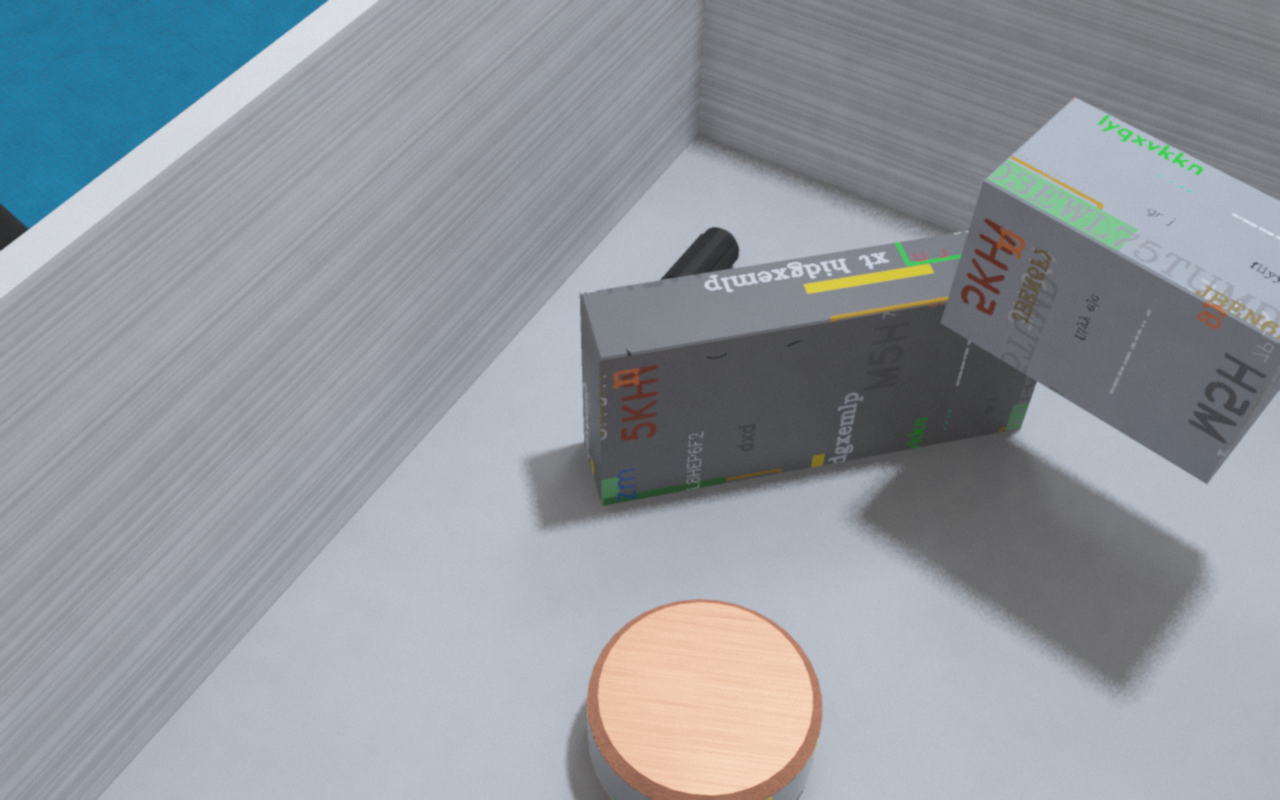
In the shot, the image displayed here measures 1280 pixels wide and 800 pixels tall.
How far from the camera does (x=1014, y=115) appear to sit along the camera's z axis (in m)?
0.65

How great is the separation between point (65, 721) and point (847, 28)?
45.1cm

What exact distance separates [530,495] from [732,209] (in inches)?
8.17

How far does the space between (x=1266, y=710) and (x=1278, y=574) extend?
6.7cm

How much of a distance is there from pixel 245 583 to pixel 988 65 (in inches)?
15.55

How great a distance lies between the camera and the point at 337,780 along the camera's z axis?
0.52 meters

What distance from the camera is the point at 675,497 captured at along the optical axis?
1.978 feet

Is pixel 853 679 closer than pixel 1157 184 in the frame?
No

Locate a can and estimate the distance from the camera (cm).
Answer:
[703, 707], 49.9 cm

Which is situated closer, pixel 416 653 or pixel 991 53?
pixel 416 653

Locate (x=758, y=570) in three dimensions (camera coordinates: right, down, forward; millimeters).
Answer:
(49, 70, 579)

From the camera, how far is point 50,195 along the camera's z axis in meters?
2.11

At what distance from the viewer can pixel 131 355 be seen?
429 mm

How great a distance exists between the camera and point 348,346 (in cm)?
53.6

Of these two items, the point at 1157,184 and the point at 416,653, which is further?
the point at 416,653

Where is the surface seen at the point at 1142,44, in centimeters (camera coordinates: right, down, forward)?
(21.2, -15.0, 59.2)

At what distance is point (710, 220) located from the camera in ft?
2.36

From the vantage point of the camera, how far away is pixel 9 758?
45.6 centimetres
